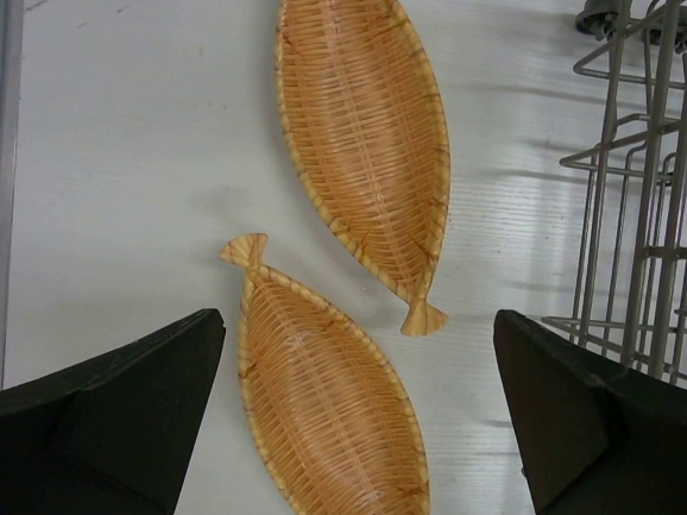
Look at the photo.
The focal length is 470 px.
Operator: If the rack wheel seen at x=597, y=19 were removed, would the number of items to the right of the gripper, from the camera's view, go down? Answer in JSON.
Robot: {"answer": "yes"}
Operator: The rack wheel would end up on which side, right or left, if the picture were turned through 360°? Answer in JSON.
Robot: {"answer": "right"}
